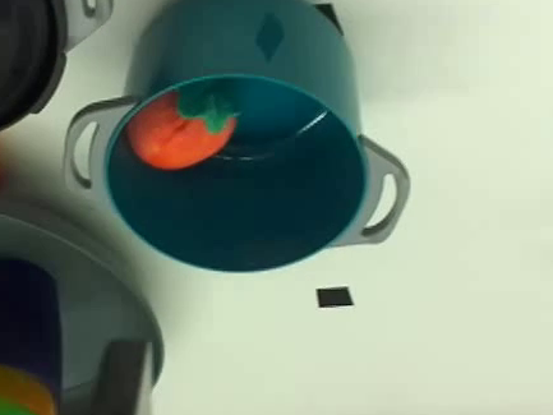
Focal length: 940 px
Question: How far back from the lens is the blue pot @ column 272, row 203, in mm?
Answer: 457

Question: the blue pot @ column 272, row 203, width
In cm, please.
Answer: 13.7

